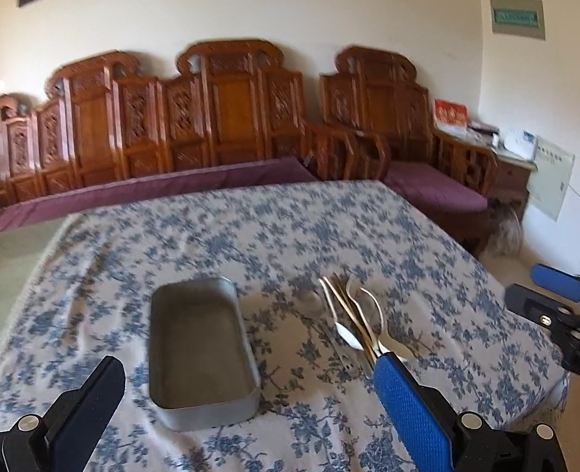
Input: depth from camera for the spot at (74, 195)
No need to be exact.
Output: 118 centimetres.
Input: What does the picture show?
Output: A table with a floral cloth holds an empty grey tray and a small pile of utensils, with gripper parts visible at the photo's edge and carved wooden seating behind.
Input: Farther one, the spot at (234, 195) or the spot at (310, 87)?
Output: The spot at (310, 87).
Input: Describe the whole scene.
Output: A table covered with a blue and white floral cloth has an empty grey tray and a cluster of spoons and sticks on it. Behind it stand carved wooden seats with dark purple cushions against a pale wall. Black and blue gripper parts show along the bottom and right edges.
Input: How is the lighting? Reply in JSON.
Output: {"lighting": "bright", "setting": "indoor"}
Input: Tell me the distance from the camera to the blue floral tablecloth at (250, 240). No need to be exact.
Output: 63 centimetres.
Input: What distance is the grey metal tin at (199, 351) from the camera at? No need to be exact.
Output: 38 centimetres.
